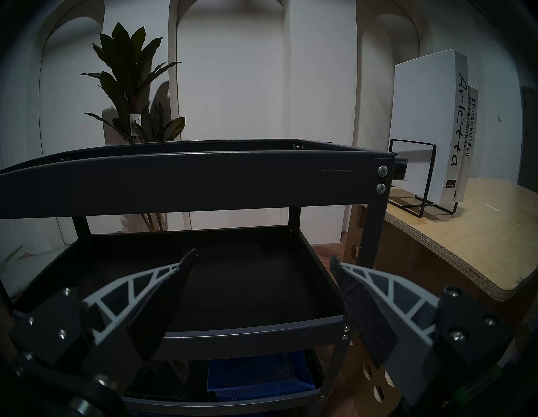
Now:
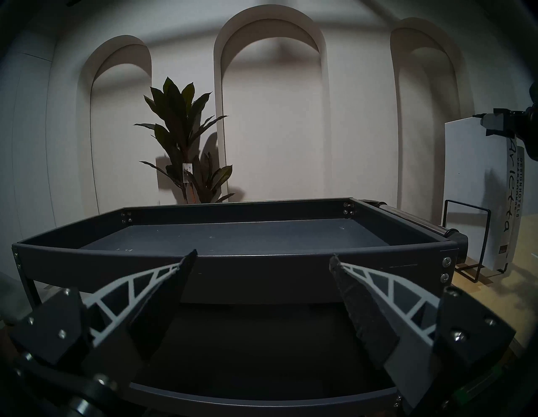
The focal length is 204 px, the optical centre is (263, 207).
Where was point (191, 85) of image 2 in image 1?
[142, 29]
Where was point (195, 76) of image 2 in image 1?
[148, 22]
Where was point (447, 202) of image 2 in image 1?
[393, 141]
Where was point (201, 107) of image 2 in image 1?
[151, 53]
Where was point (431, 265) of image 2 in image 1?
[367, 174]
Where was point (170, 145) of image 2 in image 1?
[117, 95]
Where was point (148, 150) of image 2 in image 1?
[94, 102]
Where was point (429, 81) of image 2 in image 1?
[392, 46]
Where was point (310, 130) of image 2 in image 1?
[269, 84]
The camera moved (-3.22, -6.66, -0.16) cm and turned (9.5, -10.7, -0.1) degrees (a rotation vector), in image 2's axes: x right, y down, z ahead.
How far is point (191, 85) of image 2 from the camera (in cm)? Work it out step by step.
Match in image 1: (142, 29)
Lens distortion: too large to triangulate
Estimated depth ~ 106.9 cm
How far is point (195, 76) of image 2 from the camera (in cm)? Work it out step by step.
Match in image 1: (148, 22)
Lens distortion: too large to triangulate
Estimated depth ~ 135.4 cm
